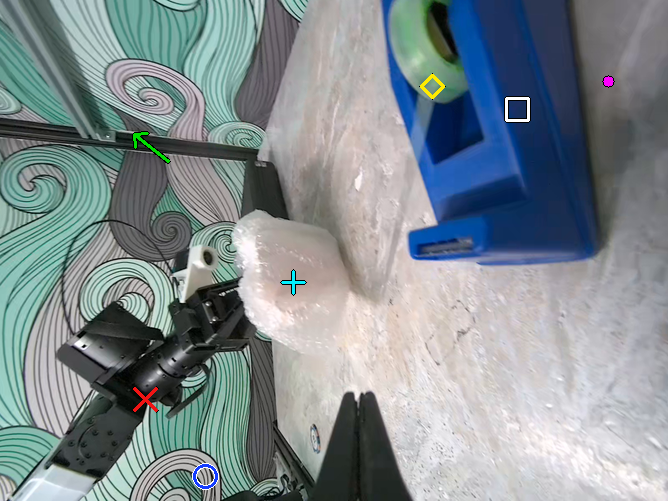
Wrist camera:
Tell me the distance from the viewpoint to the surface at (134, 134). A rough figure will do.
78 cm.
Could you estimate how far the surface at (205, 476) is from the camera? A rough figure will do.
70 cm.
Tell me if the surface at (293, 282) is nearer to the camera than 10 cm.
No.
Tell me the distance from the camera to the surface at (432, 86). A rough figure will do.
12 cm.
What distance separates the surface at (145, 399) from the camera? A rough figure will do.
38 cm.
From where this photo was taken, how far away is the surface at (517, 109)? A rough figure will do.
10 cm.
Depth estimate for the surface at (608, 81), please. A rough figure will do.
11 cm.
